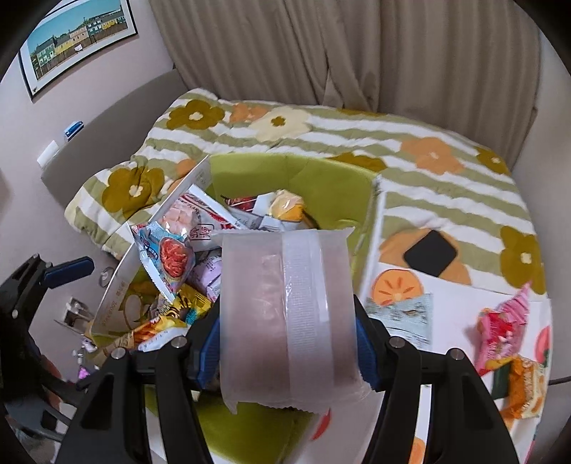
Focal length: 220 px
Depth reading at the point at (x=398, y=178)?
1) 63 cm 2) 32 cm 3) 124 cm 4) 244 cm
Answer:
1
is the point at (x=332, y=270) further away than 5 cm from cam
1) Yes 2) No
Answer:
1
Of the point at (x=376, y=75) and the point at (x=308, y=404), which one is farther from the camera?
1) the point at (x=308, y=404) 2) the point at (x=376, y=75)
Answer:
2
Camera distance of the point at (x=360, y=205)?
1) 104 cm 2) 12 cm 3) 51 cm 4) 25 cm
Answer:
4
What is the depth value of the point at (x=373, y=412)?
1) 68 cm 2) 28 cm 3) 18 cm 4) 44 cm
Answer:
3
